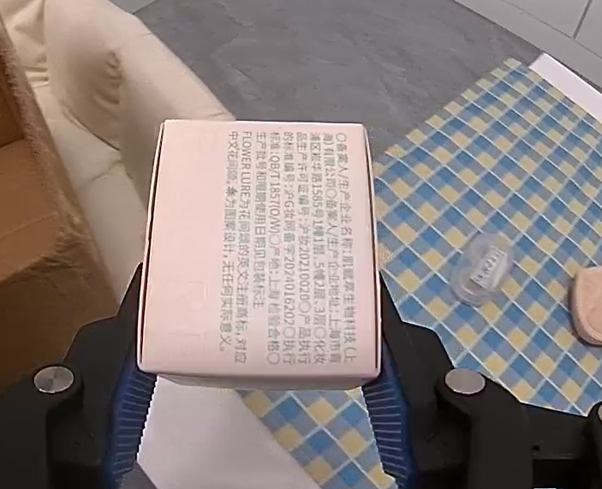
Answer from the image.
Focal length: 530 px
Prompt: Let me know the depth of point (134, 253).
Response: Roughly 42.3 cm from the viewpoint.

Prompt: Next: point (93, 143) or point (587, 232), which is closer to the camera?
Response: Point (587, 232), by the look of it.

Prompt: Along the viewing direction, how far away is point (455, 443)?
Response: Close to 7.7 cm.

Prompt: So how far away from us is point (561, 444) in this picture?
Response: 7.5 cm, roughly.

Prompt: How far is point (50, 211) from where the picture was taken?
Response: Roughly 42.2 cm from the viewpoint.

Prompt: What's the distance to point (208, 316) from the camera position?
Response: The depth is 9.1 cm.

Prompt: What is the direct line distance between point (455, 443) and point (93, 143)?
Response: Straight line: 46.0 cm.

